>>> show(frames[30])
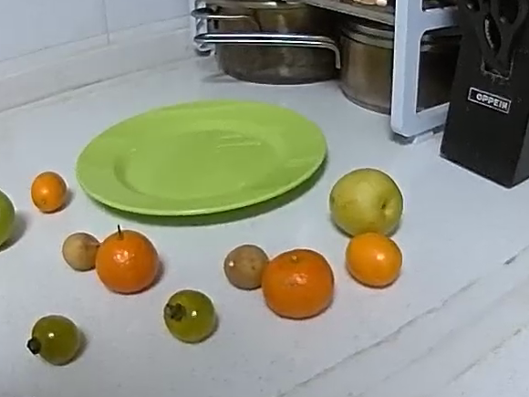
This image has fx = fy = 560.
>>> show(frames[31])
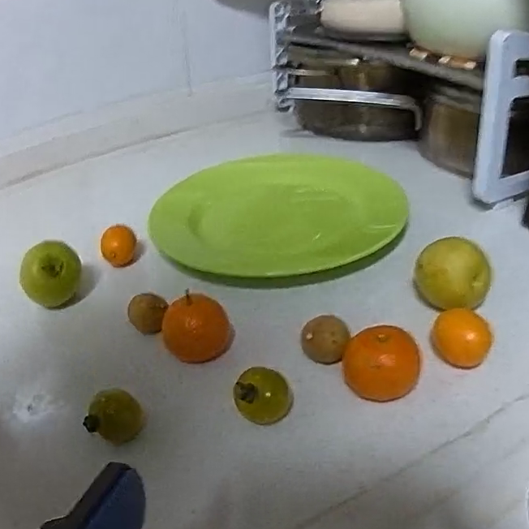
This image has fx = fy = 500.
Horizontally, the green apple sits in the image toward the left.
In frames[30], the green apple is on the right.
